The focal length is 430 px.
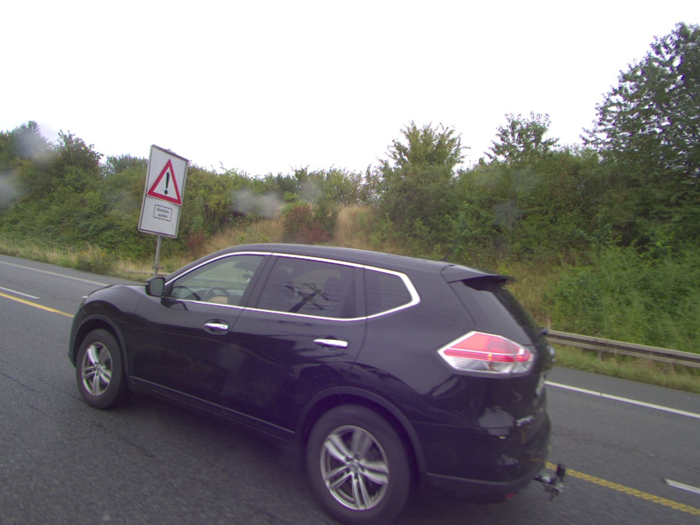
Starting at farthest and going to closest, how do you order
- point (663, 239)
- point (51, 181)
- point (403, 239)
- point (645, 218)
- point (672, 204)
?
point (51, 181), point (403, 239), point (672, 204), point (645, 218), point (663, 239)

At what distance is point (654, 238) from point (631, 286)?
246 centimetres

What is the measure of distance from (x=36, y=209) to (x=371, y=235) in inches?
1202

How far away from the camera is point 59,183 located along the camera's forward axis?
118 ft

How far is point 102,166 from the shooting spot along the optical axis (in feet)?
123

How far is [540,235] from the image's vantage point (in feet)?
61.1

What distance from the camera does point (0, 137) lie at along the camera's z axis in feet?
154

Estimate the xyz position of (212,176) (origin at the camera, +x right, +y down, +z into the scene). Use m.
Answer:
(-9.81, -5.95, 30.82)

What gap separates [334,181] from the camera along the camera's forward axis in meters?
30.3

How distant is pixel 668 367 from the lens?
10.2 m

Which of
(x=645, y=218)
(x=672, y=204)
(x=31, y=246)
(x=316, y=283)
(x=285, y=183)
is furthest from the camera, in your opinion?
(x=285, y=183)

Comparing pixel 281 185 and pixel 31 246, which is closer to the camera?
pixel 31 246

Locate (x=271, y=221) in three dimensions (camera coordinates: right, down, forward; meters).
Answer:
(-4.97, -2.53, 27.46)

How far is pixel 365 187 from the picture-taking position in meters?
31.6

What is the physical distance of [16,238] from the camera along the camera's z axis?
99.5ft

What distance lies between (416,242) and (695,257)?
34.6 ft

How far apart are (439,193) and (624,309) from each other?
41.6 ft

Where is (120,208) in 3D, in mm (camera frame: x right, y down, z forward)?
(-15125, -3393, 28237)

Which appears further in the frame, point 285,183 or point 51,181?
point 51,181

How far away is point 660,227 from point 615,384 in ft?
30.3

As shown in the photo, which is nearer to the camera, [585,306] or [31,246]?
[585,306]

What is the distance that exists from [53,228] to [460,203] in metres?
27.9

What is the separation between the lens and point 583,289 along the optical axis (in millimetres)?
14641
